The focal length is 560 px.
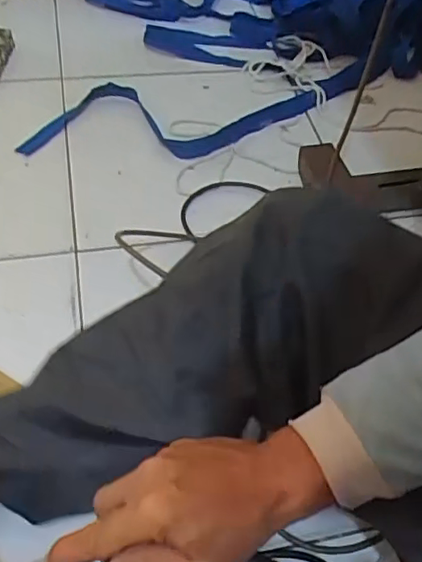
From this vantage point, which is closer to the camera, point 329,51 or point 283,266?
point 283,266

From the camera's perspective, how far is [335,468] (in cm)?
34.6

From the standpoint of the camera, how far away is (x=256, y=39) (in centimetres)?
102.0

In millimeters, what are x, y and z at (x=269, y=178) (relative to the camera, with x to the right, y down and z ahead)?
(86, -151, 823)

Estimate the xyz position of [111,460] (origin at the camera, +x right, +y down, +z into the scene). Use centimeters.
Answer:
(-8.0, 14.5, 45.6)

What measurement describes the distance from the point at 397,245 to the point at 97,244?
1.358 ft

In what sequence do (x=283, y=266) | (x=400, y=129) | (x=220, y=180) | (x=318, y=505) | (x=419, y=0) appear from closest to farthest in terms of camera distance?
(x=318, y=505) → (x=283, y=266) → (x=220, y=180) → (x=400, y=129) → (x=419, y=0)

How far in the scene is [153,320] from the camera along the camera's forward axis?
0.464m

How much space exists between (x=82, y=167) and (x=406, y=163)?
1.713 feet

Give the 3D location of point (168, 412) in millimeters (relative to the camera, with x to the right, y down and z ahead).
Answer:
(-33, 103, 440)

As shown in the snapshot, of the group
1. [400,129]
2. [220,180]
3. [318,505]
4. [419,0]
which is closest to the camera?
[318,505]

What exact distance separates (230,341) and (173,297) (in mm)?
62

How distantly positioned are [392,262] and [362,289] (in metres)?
0.033

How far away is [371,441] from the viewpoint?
0.347m

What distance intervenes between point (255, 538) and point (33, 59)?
0.863 m

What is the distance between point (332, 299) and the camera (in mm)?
416

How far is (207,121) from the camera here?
0.901 m

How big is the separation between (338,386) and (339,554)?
0.230 meters

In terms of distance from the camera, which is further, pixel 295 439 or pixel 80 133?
pixel 80 133

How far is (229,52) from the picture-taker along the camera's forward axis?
101.0cm

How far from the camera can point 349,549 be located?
0.522m

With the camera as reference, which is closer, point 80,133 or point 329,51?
point 80,133

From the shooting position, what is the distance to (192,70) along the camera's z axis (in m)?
0.972
